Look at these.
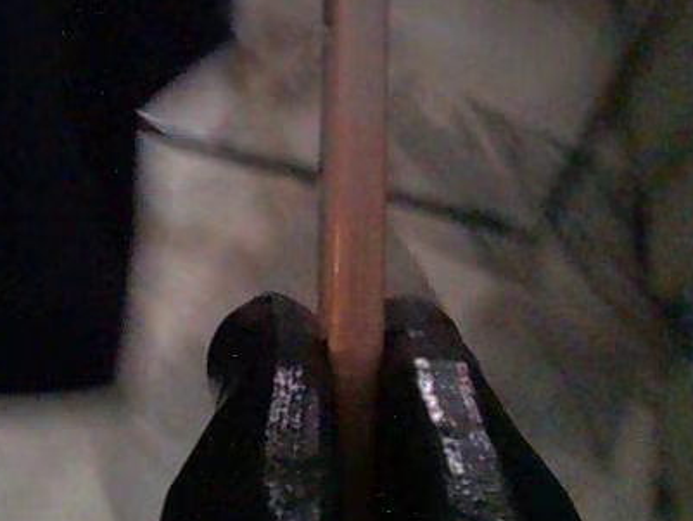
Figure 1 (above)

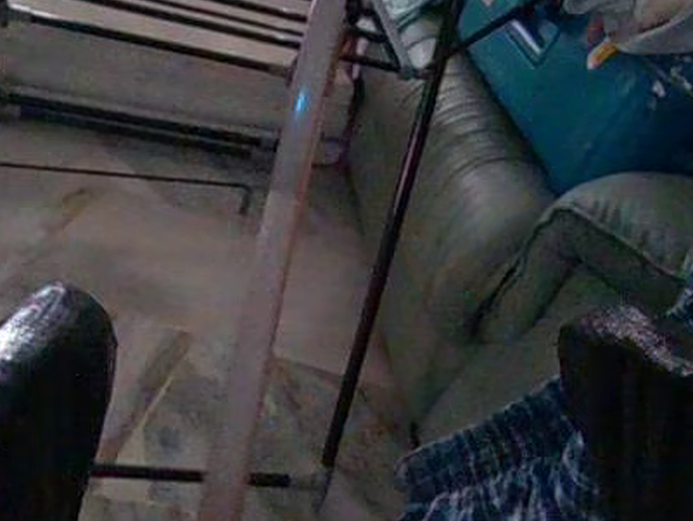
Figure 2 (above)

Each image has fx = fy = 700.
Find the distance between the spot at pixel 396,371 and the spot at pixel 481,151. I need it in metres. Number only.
0.351

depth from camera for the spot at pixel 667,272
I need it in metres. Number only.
0.675

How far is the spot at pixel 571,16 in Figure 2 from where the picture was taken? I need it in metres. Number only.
0.880

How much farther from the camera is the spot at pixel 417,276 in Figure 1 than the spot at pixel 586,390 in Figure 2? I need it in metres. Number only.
0.816

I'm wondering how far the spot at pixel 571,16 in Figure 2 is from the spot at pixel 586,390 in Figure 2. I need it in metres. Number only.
0.879

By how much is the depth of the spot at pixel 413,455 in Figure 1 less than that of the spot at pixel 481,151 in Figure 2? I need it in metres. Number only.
0.875

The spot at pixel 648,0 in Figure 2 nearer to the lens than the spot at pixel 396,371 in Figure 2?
Yes.

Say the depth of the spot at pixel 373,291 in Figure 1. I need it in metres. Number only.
0.086

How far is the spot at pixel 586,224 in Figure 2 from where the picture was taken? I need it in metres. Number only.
0.729

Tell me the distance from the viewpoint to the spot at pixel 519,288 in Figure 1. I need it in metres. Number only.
0.944

